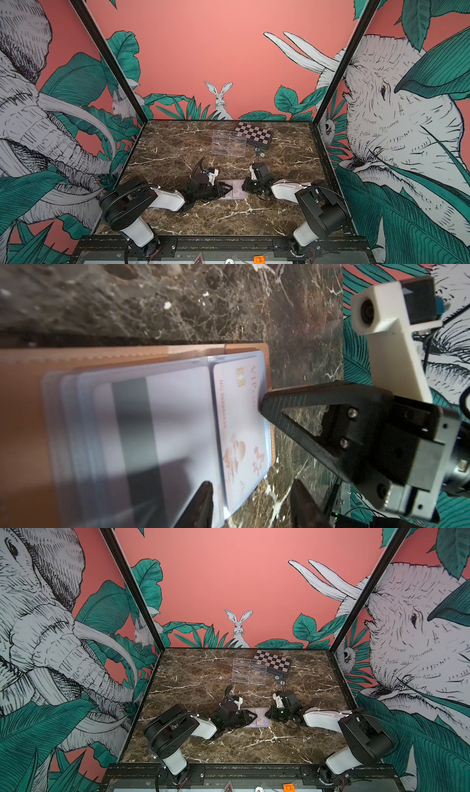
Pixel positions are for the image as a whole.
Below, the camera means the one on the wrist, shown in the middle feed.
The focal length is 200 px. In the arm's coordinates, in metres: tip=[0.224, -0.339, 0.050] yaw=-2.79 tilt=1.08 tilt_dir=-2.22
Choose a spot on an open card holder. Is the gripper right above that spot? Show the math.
Open card holder: pixel (16, 420)
Spot straight below the gripper: (205, 477)
Offset right in the picture ~ -0.067 m
Offset up in the picture ~ 0.037 m
Picture right, in the arm's axes = (cos(yaw), sin(yaw)) = (cos(-2.79), sin(-2.79)) = (-0.939, -0.344)
Picture up, in the arm's axes = (-sin(yaw), cos(yaw)) = (0.344, -0.939)
Move = offset right * picture right + offset up * picture up = -0.067 * (-0.939, -0.344) + 0.037 * (0.344, -0.939) = (0.076, -0.012) m
Goal = tip + move = (0.224, -0.339) + (0.076, -0.012) = (0.300, -0.351) m
Distance to move = sqrt(0.076**2 + (-0.012)**2) = 0.077 m
Lined up (within 0.02 m)? 0.077 >= 0.02, so no
